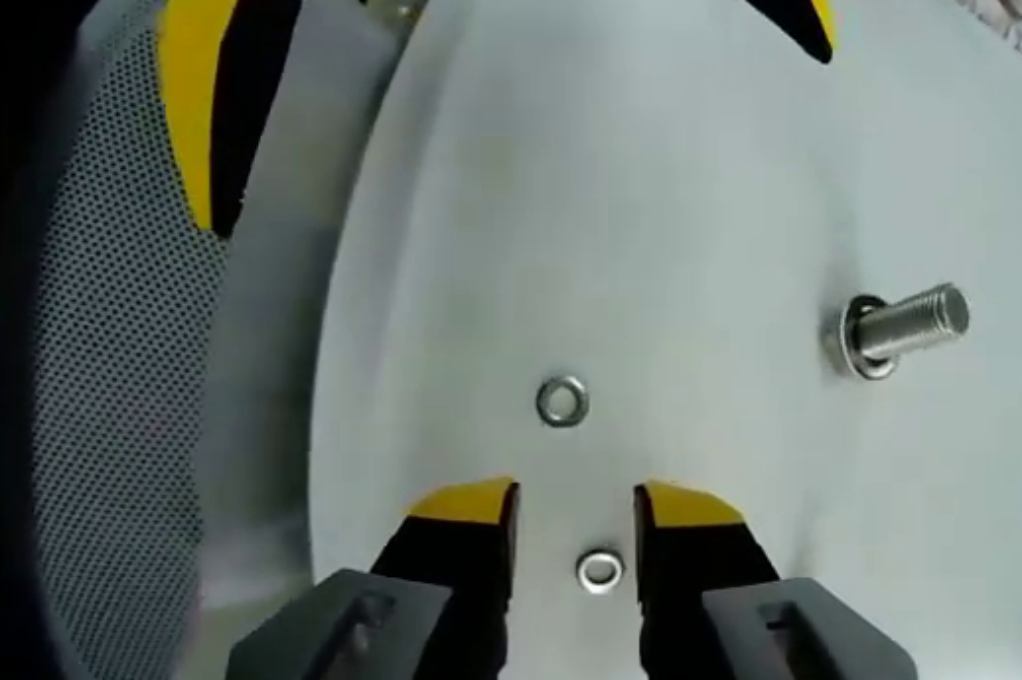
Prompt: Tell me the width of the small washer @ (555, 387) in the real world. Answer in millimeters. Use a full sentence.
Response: The estimated width of the small washer @ (555, 387) is 19mm.

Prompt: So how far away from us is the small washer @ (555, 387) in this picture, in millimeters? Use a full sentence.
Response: Relative to the camera, the small washer @ (555, 387) sits at a depth of 155mm.

